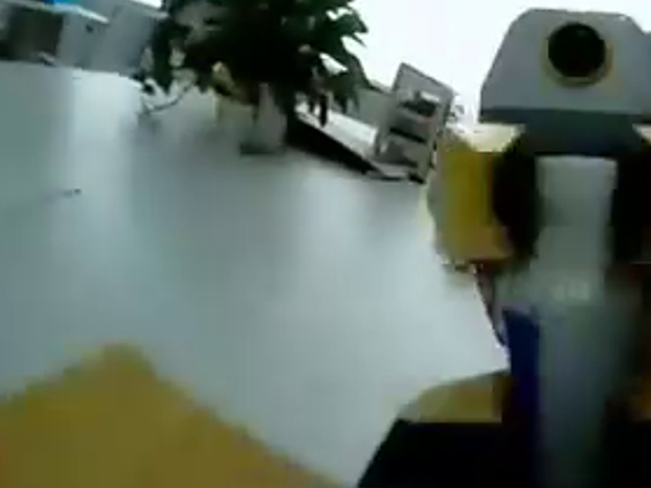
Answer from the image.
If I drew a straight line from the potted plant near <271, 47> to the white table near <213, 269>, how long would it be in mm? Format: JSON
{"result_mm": 554}
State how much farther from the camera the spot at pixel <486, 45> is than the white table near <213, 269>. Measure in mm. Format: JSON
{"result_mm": 1747}
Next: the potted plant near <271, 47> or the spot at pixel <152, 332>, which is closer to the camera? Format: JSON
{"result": "spot at pixel <152, 332>"}
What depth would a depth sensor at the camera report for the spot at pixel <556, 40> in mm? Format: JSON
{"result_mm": 167}
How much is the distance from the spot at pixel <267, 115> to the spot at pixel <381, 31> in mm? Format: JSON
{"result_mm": 1822}
